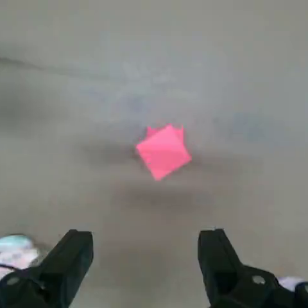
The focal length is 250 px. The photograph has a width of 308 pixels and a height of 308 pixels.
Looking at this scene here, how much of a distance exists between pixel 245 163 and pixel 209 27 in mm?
266

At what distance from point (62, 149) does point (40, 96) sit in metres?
0.104

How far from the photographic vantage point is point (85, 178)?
1.602 ft

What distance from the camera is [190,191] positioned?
49.3cm

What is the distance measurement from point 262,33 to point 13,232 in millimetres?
616

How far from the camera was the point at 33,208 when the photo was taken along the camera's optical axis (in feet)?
1.628

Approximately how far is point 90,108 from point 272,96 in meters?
0.345

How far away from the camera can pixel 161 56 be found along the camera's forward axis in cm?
45.5

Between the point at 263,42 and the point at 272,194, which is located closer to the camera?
the point at 263,42

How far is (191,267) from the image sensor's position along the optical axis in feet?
1.697

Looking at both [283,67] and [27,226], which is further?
[27,226]

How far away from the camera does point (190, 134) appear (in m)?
0.477

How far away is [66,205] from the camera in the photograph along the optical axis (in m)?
0.496

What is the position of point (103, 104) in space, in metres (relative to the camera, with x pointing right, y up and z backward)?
(-0.094, 0.092, -0.468)

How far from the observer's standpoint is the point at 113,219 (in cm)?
50.1

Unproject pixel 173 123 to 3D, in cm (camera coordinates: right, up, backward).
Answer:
(3.6, 5.8, -47.3)

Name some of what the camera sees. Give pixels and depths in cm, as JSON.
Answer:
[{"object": "red block", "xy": [163, 152], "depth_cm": 35.8}]
